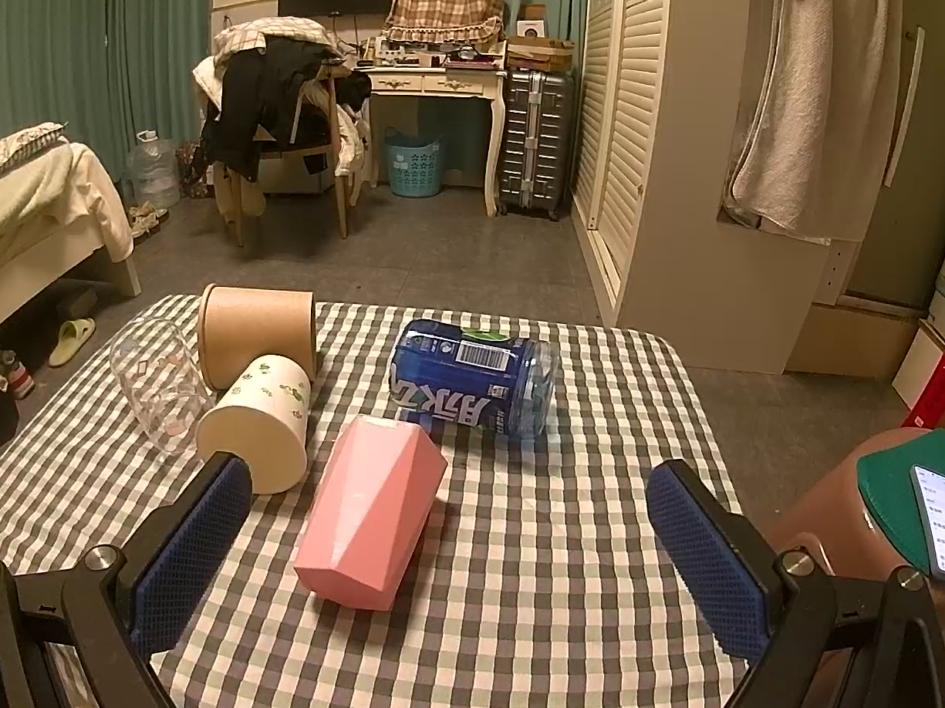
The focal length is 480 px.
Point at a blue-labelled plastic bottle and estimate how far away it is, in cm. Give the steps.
Location: (474, 379)
Edge pixels: (390, 363), (553, 398)
Size in the image = √((553 - 390)² + (398 - 363)²) = 167 px
Physical size ≈ 11.0 cm
Depth = focal length · physical size / size in the image = 480 · 11.0 / 167 = 31.6 cm
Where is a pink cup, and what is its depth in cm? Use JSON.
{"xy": [369, 516], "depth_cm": 21.4}
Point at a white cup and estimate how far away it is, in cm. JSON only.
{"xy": [258, 424], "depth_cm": 25.6}
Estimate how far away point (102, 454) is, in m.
0.282
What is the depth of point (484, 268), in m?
1.776
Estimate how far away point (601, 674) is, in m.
0.183
